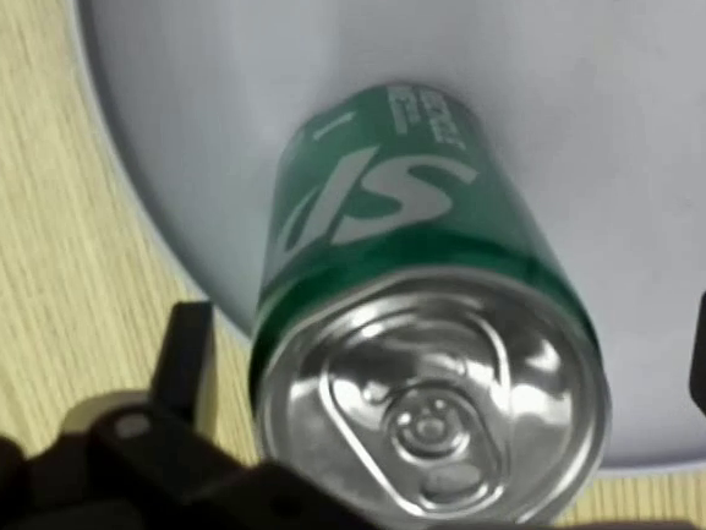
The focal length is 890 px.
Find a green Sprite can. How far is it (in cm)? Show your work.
Pixel: (430, 380)
Edges: (257, 326), (572, 291)
Size in the image = √((572 - 257)² + (326 - 291)²) = 317 px
Actual size ≈ 4.9 cm
Depth = focal length × actual size / size in the image = 890 × 4.9 / 317 = 13.8 cm
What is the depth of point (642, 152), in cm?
22.6
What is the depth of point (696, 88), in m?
0.219
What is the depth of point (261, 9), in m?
0.215
